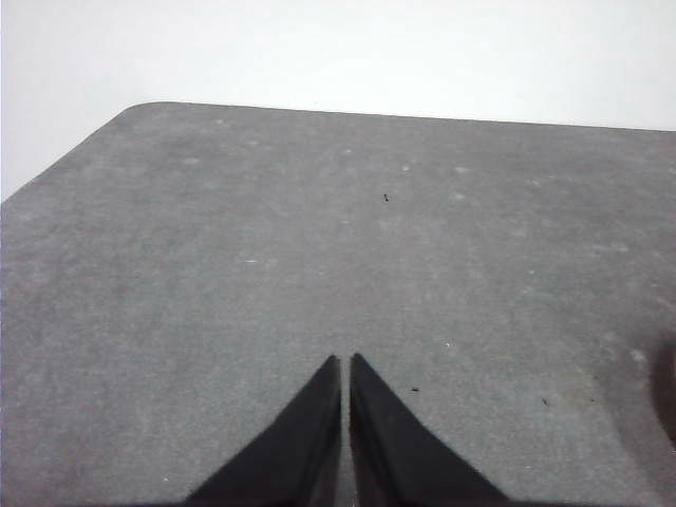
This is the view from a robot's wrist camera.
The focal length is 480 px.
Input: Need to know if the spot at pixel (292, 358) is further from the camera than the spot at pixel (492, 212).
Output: no
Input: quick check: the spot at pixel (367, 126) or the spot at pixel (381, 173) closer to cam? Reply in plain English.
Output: Pretty sure it's the spot at pixel (381, 173).
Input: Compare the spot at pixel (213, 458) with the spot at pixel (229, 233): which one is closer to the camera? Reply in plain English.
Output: The spot at pixel (213, 458) sits closer.
